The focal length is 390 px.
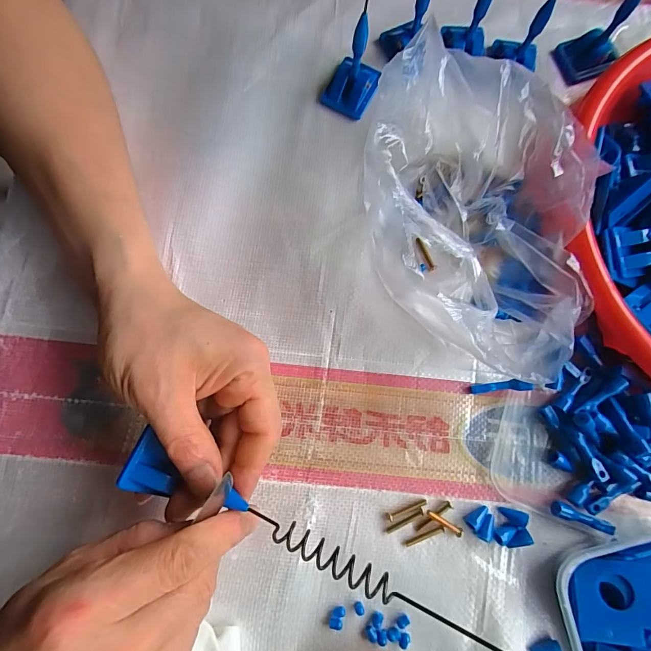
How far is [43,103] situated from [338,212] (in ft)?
0.616

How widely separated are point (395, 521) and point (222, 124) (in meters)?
0.307

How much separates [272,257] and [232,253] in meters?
0.029

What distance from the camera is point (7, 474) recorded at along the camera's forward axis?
0.242 m

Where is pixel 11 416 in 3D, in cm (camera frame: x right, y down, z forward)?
(-20.1, 5.8, 24.7)

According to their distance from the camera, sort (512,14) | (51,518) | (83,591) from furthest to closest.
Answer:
(512,14)
(51,518)
(83,591)

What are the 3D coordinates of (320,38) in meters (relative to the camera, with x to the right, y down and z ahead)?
(-0.004, -0.231, 0.311)

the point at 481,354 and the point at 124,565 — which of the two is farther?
the point at 481,354

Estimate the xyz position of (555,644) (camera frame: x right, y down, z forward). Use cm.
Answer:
(13.7, 18.9, 23.0)

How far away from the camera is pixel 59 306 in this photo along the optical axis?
26.5 centimetres

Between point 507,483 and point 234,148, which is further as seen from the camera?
point 234,148

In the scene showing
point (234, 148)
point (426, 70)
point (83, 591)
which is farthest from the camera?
point (234, 148)

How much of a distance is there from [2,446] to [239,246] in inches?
7.72

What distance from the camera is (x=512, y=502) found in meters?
0.248

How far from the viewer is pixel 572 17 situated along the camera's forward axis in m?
0.325

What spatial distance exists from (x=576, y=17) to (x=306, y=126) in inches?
9.90

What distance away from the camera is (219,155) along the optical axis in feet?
0.951

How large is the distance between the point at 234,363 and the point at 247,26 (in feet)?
0.931

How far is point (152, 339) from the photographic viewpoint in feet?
0.611

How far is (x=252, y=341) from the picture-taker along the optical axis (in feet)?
0.676

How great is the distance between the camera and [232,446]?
209 millimetres

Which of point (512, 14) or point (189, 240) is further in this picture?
point (512, 14)

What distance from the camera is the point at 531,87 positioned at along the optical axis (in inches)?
9.24
